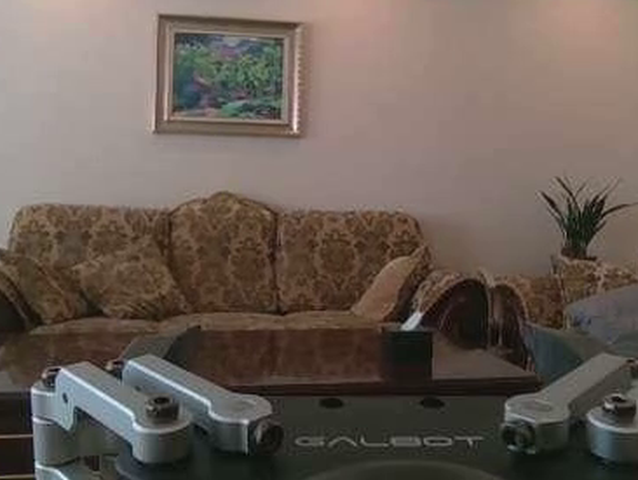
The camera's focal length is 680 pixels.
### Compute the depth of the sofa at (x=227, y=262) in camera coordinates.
3.39 m

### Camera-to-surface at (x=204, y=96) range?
3.65 m

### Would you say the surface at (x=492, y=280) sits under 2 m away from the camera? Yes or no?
No

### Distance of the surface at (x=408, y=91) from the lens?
3.83 m

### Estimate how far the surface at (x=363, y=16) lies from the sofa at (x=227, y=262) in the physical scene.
1.59 m

